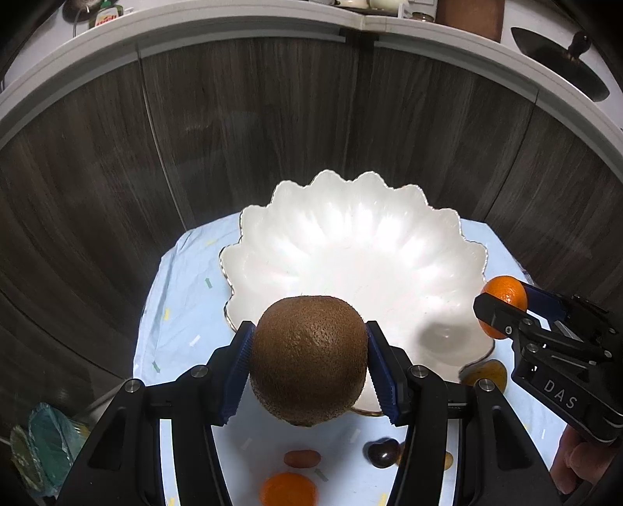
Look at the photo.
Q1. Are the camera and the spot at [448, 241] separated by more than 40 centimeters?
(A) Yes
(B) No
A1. B

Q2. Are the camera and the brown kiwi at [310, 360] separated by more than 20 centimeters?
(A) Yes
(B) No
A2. B

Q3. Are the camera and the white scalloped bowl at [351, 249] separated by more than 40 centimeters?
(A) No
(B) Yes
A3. A

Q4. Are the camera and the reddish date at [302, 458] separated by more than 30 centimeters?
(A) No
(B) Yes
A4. A

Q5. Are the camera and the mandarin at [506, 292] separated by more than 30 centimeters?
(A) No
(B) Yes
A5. A

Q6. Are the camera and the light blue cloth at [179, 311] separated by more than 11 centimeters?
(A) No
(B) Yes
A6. B

